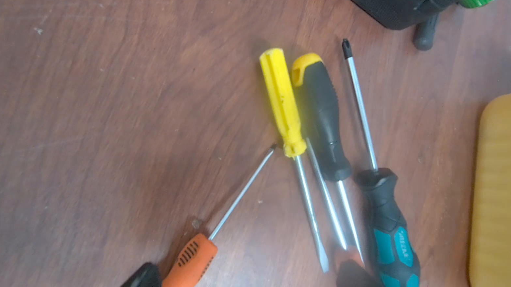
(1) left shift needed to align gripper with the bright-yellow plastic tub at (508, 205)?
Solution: no
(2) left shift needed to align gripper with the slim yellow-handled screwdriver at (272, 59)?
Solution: no
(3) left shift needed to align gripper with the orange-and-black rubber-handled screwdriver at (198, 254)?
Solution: yes
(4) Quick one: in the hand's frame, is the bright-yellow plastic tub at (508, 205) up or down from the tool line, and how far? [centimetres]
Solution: down: 6 centimetres
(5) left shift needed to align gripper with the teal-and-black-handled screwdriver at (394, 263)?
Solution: no
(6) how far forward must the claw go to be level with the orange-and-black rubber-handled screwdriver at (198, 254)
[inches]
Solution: approximately 1 inch
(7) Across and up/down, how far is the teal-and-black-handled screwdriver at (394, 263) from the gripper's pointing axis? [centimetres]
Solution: right: 11 centimetres, down: 7 centimetres
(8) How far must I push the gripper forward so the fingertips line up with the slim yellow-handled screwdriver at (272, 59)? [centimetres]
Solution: approximately 9 centimetres
